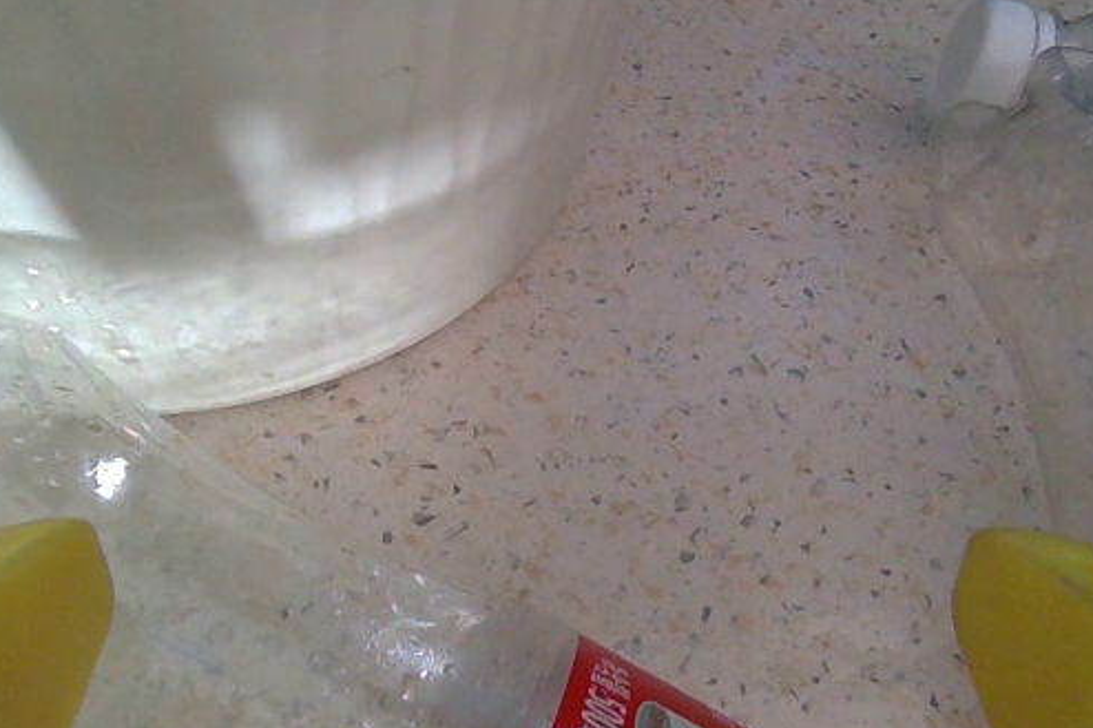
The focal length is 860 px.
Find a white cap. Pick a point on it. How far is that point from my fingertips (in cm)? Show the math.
Where the fingertips would meet: pixel (527, 574), depth ≈ 9.3 cm
White cap: pixel (994, 43), depth ≈ 22.7 cm
Ahead = object depth − fingertip depth = 22.7 − 9.3 = 13.4 cm
Right of the fingertips ≈ 12.6 cm
Down from the fingertips ≈ -9.1 cm
Total distance = √(ahead² + right² + down²) = √(13.4² + 12.6² + (-9.1)²) = 20.5 cm
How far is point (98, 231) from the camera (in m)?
0.14
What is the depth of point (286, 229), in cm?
14.6
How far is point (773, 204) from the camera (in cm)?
24.1
